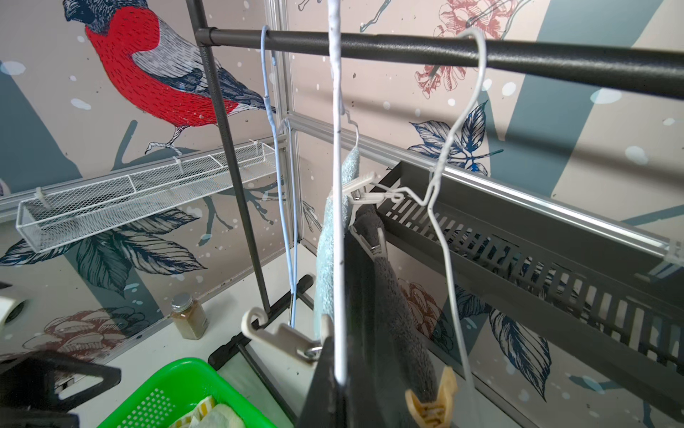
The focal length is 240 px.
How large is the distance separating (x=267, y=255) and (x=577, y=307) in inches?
32.22

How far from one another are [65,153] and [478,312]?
0.86m

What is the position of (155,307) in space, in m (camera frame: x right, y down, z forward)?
(-0.507, 0.245, 0.658)

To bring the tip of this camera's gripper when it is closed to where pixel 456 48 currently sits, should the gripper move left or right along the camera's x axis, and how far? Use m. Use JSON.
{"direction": "right", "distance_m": 0.067}

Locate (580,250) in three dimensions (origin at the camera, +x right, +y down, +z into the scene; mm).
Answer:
(317, 49, 315)

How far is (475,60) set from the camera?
0.441 feet

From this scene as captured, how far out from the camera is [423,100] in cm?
44.5

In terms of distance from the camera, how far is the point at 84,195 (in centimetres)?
43.9

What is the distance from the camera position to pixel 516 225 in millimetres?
359

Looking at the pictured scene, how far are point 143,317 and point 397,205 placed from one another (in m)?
0.72

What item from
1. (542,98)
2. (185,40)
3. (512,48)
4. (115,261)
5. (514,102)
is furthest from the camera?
(115,261)

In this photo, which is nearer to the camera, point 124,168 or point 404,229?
point 404,229

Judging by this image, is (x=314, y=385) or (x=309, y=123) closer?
(x=314, y=385)

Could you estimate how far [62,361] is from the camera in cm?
25.0

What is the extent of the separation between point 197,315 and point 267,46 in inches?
22.84

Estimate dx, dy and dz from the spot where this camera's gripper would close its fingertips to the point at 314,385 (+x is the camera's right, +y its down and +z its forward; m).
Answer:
(-0.008, -0.004, -0.026)

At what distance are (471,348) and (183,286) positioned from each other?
782 mm

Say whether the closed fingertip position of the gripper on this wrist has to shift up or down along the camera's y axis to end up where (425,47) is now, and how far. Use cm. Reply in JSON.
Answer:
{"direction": "up", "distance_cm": 14.7}

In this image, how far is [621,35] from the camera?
10.55 inches

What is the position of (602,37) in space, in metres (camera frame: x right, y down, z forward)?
(0.306, -0.188, 0.278)

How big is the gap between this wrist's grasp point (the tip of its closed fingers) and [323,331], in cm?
3.0

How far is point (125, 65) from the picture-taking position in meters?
0.45

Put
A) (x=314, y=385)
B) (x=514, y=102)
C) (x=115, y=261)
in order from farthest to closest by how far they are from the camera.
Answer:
1. (x=115, y=261)
2. (x=514, y=102)
3. (x=314, y=385)

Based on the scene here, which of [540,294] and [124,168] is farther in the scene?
[124,168]

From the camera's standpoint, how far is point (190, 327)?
56.6 centimetres

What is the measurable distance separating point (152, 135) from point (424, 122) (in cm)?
56.7

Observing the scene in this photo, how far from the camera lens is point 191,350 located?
1.879 feet
